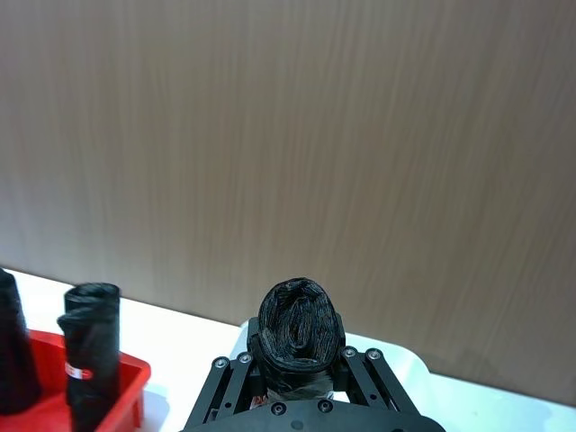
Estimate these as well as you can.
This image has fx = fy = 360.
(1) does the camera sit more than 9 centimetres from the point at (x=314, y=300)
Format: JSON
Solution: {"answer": true}
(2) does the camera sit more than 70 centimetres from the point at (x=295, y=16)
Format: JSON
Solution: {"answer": false}
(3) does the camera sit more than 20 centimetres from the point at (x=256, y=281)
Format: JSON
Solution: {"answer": true}
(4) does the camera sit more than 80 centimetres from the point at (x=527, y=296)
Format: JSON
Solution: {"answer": false}
